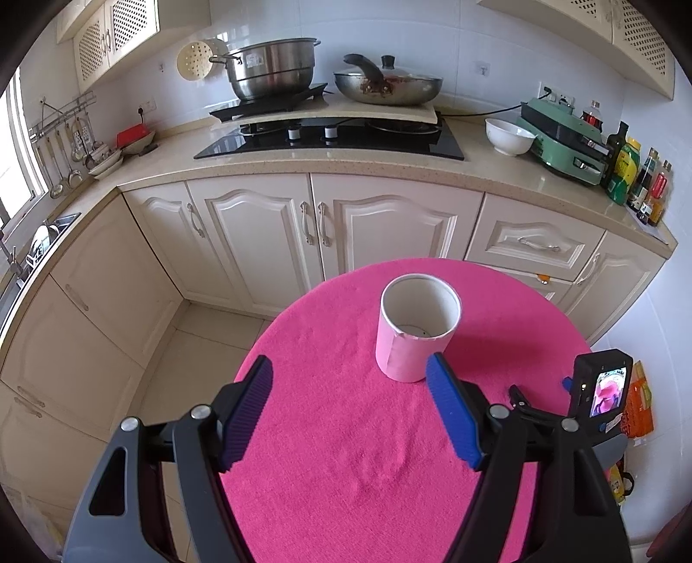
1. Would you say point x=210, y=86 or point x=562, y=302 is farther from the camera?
point x=210, y=86
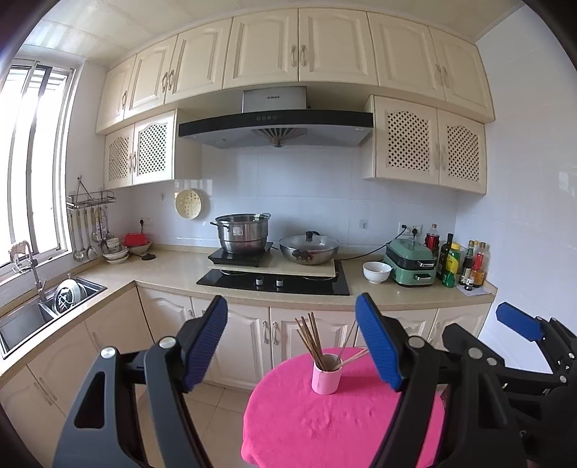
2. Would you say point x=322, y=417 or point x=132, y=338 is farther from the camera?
point x=132, y=338
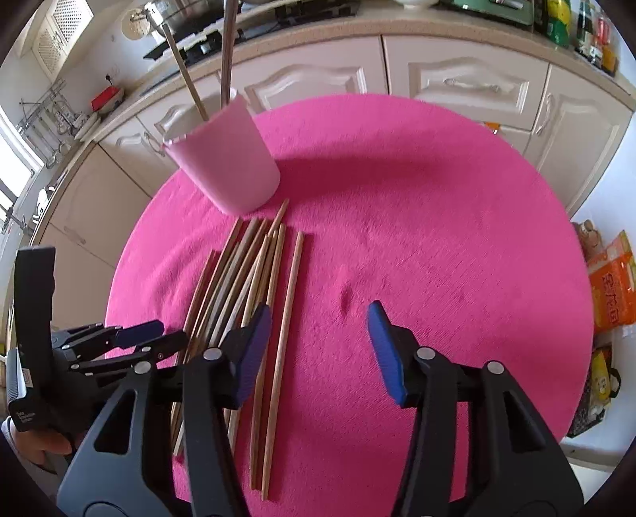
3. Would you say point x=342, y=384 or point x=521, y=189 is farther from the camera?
point x=521, y=189
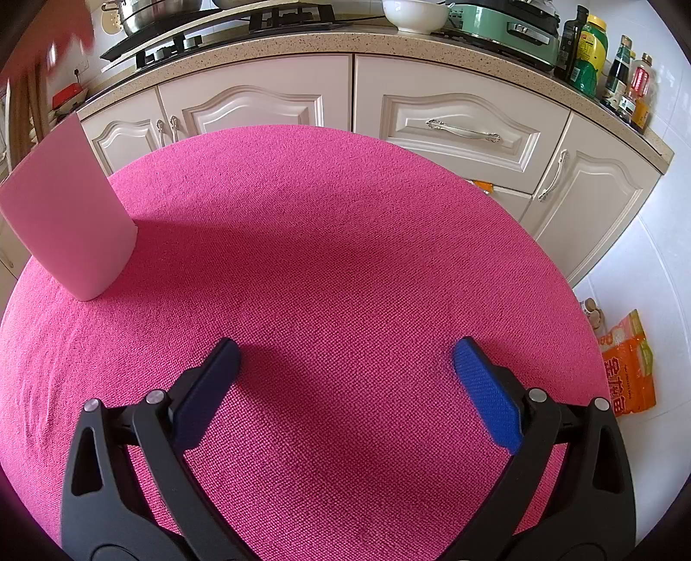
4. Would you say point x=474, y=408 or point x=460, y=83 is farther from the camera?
point x=460, y=83
